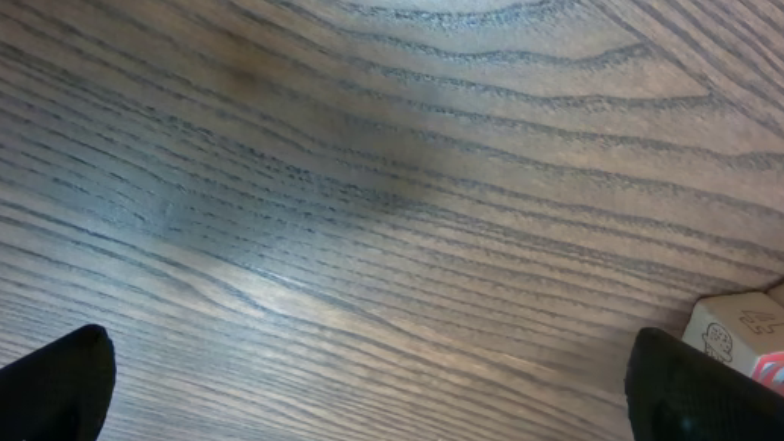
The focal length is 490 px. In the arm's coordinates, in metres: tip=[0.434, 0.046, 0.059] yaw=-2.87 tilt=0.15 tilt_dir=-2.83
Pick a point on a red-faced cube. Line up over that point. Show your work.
Red-faced cube: at (743, 329)
Going straight down, the gripper lands at: (328, 195)
Offset right in the picture ≈ 0.154 m
Offset up in the picture ≈ -0.056 m
Picture right, in the arm's axes = (cos(yaw), sin(yaw)) = (cos(-2.87), sin(-2.87)) = (-0.963, -0.268)
Picture up, in the arm's axes = (-sin(yaw), cos(yaw)) = (0.268, -0.963)
Move = offset right × picture right + offset up × picture up = 0.154 × (-0.963, -0.268) + (-0.056) × (0.268, -0.963) = (-0.163, 0.013) m
New position = tip + move = (0.434, 0.046) + (-0.163, 0.013) = (0.271, 0.059) m
Distance to move = √((-0.163)² + 0.013²) = 0.164 m
Lined up to begin with (within 0.02 m)? 0.164 ≥ 0.02, so no
